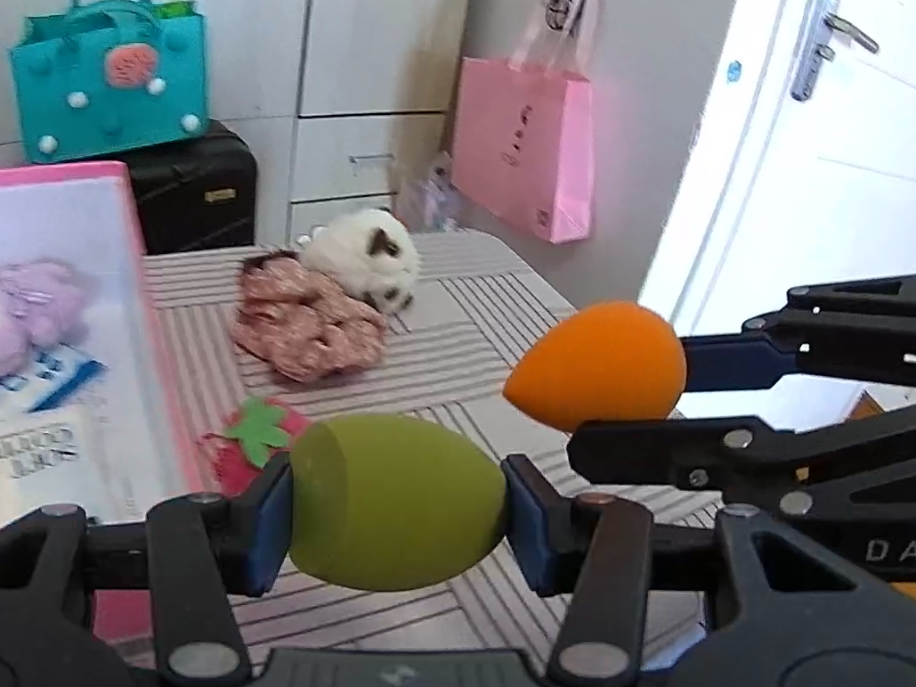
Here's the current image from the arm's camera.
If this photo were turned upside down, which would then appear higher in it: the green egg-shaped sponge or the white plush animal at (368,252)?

the green egg-shaped sponge

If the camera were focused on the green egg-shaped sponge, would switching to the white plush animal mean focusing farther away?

yes

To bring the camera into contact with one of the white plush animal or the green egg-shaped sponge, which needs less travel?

the green egg-shaped sponge

